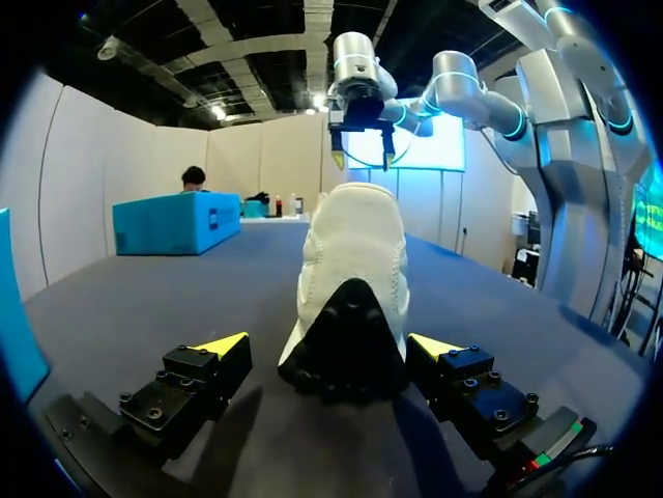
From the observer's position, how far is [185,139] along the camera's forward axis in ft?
6.710

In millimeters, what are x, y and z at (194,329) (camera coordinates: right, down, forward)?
(-130, 72, 173)

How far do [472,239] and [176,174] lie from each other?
144.68 inches

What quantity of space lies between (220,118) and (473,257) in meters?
6.054

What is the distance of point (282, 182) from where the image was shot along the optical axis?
2.370 m

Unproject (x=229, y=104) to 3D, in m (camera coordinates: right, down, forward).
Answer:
(-2.466, -3.689, 4.048)

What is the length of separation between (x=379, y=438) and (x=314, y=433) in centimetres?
3.5

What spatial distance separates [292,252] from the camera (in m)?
0.481

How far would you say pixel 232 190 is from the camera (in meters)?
2.482

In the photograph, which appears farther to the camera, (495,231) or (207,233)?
(495,231)

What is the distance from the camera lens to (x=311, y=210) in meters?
2.371

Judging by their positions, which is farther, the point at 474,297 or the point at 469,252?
the point at 469,252

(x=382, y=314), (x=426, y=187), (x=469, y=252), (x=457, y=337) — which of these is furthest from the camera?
(x=469, y=252)

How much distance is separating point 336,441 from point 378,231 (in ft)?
0.367

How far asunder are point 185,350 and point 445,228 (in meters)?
2.624

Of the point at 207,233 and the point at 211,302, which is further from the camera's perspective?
the point at 207,233

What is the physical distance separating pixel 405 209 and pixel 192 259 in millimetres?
2149

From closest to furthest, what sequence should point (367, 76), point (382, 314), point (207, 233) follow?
point (382, 314) < point (367, 76) < point (207, 233)

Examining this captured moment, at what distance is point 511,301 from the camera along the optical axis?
23.2cm

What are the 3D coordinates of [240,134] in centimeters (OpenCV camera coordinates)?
(-112.4, -151.7, 231.4)

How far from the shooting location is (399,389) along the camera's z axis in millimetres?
120

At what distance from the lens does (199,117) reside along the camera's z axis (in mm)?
4132

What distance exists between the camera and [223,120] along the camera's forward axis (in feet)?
14.168
